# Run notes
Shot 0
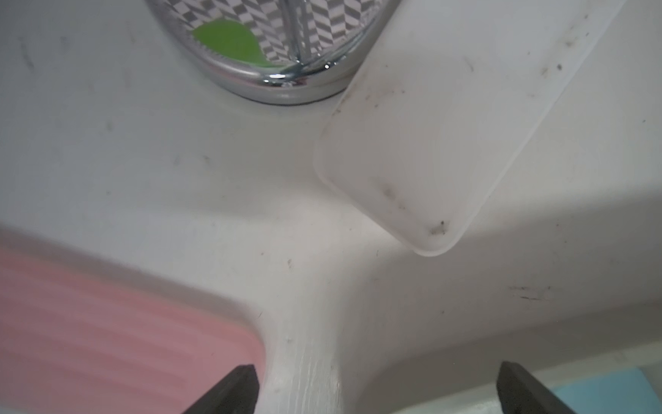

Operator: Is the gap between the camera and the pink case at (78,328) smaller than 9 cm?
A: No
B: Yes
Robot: A
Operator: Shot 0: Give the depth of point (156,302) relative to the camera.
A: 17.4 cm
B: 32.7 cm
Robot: A
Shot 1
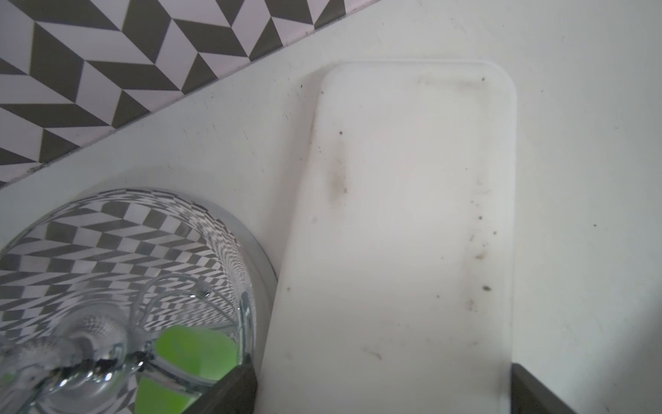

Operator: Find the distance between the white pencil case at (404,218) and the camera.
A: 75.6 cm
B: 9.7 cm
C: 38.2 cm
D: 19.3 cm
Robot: B
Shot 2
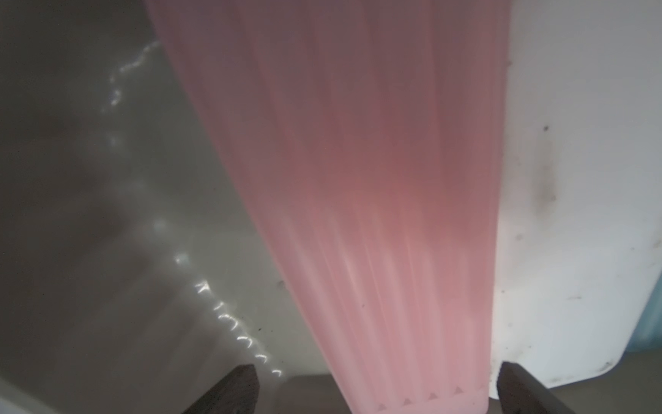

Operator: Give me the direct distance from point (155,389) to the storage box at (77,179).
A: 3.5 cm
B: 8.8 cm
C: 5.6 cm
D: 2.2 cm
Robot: B
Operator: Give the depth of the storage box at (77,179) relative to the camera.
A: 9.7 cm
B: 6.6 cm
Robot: A
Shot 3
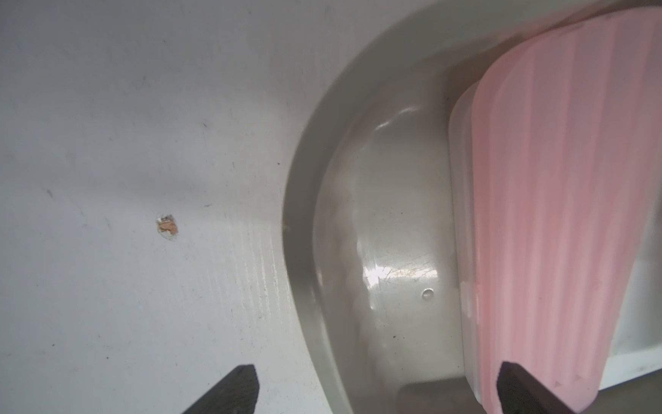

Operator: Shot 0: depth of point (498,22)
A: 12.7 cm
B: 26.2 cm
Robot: A
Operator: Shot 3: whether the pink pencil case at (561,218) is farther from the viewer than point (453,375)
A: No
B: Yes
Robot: A
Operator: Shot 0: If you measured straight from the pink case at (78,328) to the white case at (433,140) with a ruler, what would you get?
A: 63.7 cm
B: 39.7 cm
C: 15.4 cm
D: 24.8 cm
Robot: D
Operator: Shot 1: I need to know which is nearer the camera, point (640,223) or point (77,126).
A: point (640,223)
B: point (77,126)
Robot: A
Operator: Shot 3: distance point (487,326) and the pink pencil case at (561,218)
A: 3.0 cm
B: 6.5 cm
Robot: B
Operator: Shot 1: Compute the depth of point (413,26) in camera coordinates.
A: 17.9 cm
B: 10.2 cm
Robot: A
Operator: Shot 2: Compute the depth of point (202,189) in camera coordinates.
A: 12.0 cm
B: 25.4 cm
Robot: A
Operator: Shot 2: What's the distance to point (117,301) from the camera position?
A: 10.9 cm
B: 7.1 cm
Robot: A
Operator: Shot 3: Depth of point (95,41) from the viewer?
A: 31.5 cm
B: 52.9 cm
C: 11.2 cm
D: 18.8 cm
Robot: C
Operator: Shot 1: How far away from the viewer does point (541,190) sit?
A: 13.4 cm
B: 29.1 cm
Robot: A
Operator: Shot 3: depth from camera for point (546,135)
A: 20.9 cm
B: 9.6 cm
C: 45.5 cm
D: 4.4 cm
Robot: B
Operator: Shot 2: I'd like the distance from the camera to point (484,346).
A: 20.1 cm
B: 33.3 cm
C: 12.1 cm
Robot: C
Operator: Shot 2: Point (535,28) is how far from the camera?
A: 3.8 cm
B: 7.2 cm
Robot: B
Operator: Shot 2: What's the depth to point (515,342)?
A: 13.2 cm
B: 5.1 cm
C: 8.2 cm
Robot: A
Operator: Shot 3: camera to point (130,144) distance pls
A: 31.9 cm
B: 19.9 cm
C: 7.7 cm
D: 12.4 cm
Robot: D
